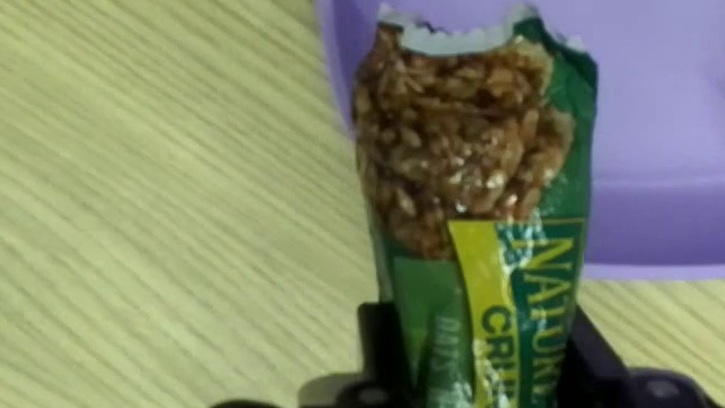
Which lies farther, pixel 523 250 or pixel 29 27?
pixel 29 27

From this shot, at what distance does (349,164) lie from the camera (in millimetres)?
227

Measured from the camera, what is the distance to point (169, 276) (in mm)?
236

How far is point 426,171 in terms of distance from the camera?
13.7cm

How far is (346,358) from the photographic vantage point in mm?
245

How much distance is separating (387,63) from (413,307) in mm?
42

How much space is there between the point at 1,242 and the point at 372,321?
13.4 centimetres

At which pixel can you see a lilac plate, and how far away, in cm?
(675, 96), 22.2 cm

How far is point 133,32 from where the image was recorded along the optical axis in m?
0.22

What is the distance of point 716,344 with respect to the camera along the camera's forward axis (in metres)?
0.24

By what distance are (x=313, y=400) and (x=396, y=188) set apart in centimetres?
3.8

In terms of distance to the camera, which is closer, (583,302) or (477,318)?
(477,318)

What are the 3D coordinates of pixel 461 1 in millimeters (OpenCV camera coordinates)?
(25, -51, 215)

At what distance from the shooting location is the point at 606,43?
0.715ft

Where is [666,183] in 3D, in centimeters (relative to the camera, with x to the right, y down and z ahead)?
(8.1, -0.5, 22.5)

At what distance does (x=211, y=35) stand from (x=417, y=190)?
0.10 m

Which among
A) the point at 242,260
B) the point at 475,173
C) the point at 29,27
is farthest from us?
the point at 242,260

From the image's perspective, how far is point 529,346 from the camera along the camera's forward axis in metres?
0.14

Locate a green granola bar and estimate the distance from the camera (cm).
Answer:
[494, 267], 13.9 cm
